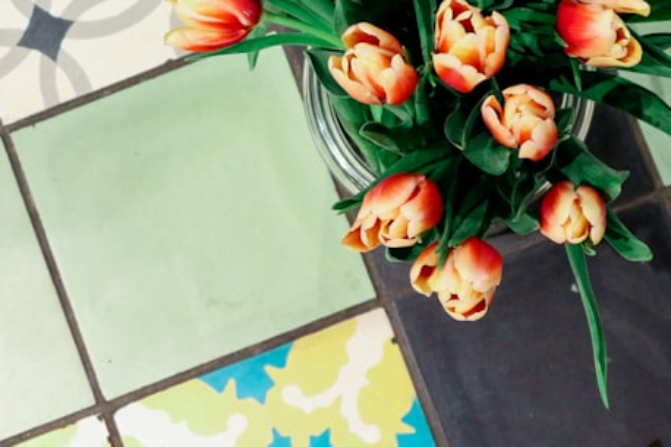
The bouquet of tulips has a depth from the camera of 82.2 centimeters.
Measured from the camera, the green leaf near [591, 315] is 93.4 centimeters away.
